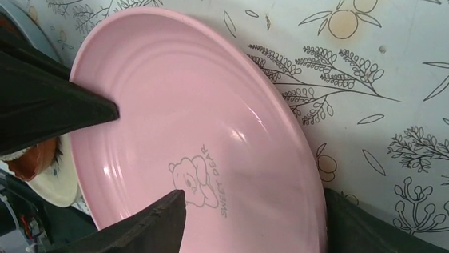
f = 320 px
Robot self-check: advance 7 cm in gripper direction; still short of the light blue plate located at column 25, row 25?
yes
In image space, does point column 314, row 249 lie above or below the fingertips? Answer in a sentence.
In the 2D image, point column 314, row 249 is below the fingertips.
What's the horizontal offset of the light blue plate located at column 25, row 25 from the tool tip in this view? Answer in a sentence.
To line the gripper up with the light blue plate located at column 25, row 25, it needs to move 18.0 cm left.
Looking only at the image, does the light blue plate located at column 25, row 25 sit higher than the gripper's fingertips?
Yes.
